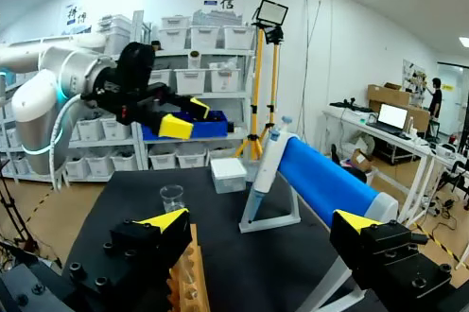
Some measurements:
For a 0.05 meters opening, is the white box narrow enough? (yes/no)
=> no
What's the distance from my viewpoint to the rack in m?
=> 0.201 meters
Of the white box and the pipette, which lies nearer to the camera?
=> the pipette
